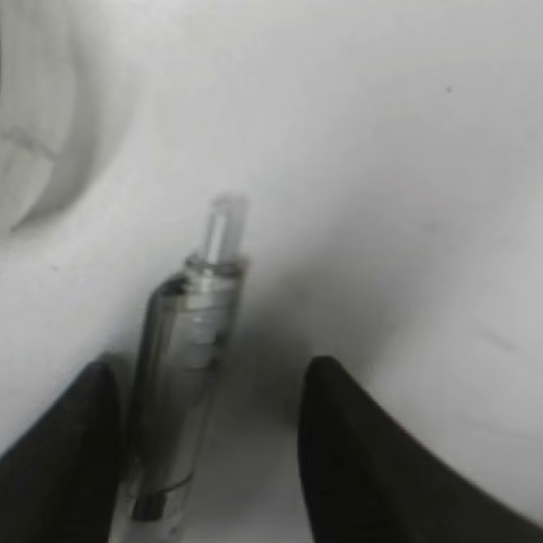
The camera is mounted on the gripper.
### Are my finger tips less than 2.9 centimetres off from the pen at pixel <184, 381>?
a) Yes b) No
a

